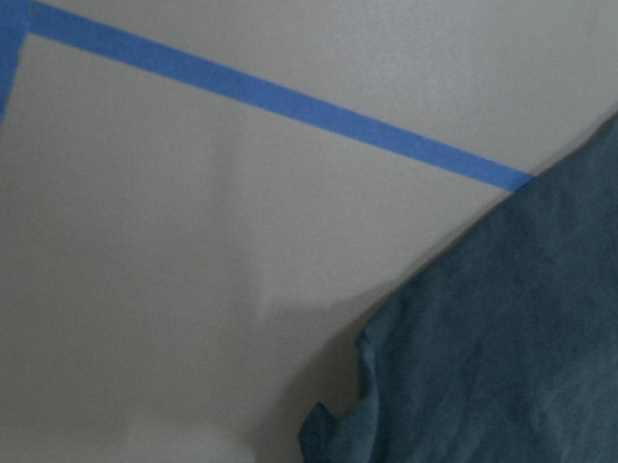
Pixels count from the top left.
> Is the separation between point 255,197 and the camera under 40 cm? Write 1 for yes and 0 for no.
1
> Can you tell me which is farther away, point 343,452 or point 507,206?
point 507,206
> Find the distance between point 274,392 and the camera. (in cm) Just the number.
16.7
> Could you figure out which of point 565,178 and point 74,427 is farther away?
point 565,178
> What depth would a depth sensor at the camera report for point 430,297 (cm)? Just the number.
18.6
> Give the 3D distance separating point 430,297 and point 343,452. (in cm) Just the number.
6.6
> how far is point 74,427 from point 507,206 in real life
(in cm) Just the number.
17.8
